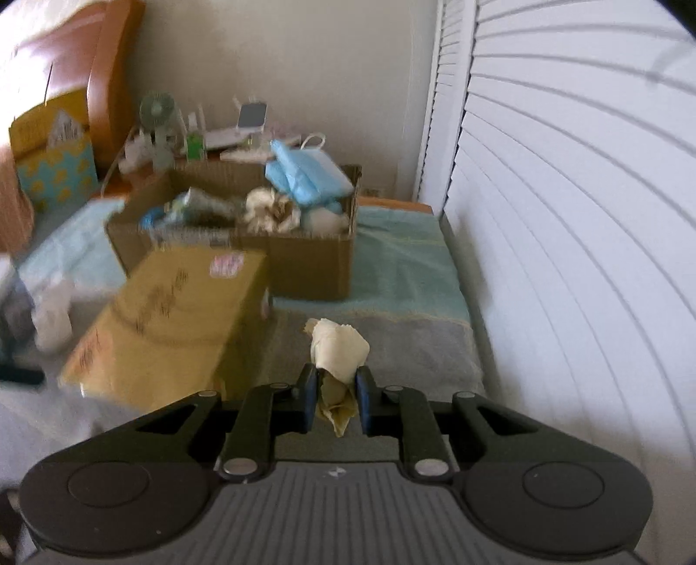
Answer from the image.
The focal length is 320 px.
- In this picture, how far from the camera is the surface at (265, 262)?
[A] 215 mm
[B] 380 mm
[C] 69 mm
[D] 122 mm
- A
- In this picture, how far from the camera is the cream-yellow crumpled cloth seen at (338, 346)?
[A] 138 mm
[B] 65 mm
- A
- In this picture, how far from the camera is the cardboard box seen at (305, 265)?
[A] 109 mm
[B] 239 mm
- B
